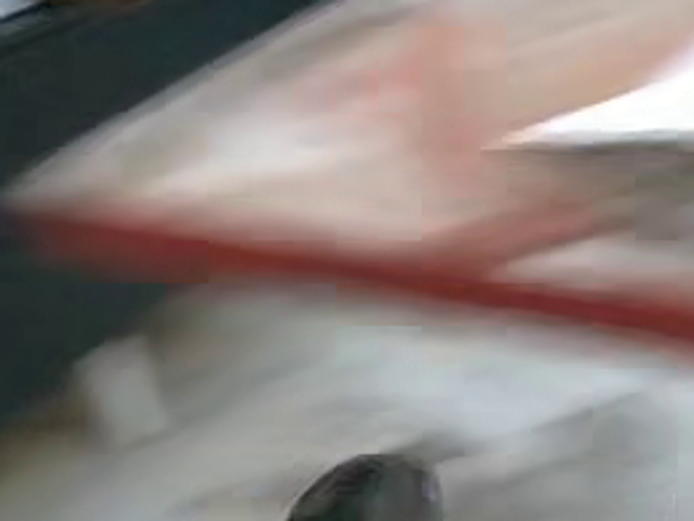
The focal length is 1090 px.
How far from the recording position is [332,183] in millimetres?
267

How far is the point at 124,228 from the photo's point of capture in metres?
0.293

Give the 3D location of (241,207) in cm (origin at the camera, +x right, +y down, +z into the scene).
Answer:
(-2.4, -1.2, 26.8)

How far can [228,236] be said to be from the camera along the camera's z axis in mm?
272

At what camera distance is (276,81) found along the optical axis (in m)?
0.339

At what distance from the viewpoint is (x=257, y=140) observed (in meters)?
0.300

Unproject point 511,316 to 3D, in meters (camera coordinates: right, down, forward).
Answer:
(0.036, 0.012, 0.236)

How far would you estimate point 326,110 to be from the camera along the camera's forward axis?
1.014 ft

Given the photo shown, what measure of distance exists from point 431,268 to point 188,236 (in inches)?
2.81

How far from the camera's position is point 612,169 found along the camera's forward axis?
23.4 centimetres

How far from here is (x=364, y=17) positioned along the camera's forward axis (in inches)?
15.20

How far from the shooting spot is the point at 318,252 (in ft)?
0.840

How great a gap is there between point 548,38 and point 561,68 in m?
0.027

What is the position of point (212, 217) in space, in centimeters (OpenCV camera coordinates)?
(-3.1, -0.9, 27.3)
